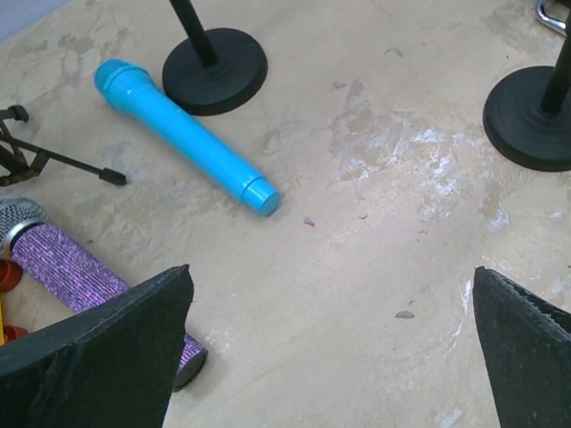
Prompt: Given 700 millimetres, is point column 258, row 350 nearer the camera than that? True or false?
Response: true

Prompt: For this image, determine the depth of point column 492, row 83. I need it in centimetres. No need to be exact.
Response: It's 43 centimetres away.

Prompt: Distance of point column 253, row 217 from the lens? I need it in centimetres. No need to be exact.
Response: Somewhere near 43 centimetres.

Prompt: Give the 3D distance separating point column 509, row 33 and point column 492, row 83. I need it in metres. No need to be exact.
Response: 0.07 metres

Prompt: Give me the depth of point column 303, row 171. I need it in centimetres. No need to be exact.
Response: Around 44 centimetres.

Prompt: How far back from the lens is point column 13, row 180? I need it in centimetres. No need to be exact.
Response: Point column 13, row 180 sits about 48 centimetres away.

